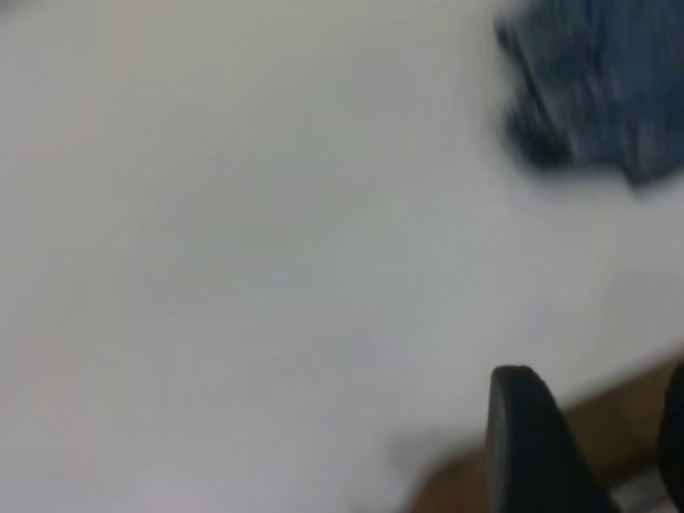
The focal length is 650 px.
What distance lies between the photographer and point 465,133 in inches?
19.30

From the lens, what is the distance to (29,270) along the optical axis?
1.786 ft

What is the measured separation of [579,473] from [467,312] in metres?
0.367

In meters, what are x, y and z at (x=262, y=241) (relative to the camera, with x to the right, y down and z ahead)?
(-0.067, -0.018, 0.503)

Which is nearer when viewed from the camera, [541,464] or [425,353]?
[541,464]

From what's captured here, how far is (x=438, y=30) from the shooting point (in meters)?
0.516

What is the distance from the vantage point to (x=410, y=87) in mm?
509

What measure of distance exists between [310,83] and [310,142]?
52 mm

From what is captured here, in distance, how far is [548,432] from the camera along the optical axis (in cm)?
10.1

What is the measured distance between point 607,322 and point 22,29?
22.80 inches

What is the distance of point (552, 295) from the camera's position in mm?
446

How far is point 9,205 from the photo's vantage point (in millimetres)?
561

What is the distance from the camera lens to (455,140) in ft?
1.608

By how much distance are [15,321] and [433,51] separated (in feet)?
1.305

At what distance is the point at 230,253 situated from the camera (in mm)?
506

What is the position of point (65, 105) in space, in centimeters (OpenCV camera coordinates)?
(-24.9, -14.0, 58.1)

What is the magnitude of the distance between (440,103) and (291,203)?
0.138m

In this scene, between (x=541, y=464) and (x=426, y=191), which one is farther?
(x=426, y=191)

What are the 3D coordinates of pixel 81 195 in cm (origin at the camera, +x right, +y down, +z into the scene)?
(-22.3, -5.7, 54.8)

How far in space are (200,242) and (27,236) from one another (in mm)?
155
